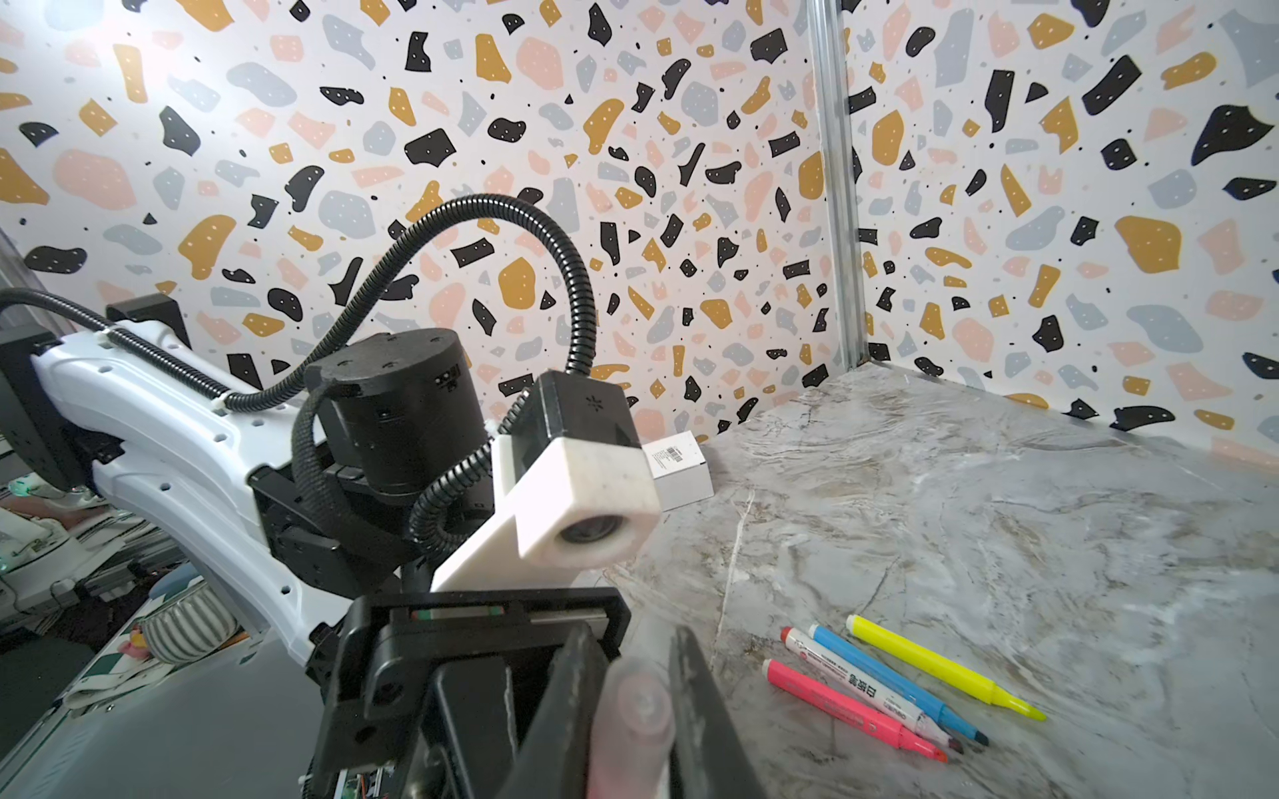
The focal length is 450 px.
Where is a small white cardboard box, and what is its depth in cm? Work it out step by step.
Position in the image: (677, 461)
Opposite edges: (669, 437), (690, 503)
Size in the image = sqrt((690 - 669)^2 + (503 - 437)^2) = 69 px
Real size: about 9.1 cm
Distance = focal length * real size / size in the image = 450 * 9.1 / 69 = 59.3 cm
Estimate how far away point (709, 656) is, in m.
0.397
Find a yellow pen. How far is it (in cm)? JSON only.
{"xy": [979, 686], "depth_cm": 30.8}
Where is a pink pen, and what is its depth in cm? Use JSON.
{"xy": [823, 697], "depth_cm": 33.0}
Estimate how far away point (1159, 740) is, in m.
0.269
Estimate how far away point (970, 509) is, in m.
0.453
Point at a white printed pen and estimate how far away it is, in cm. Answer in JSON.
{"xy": [863, 686], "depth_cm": 32.6}
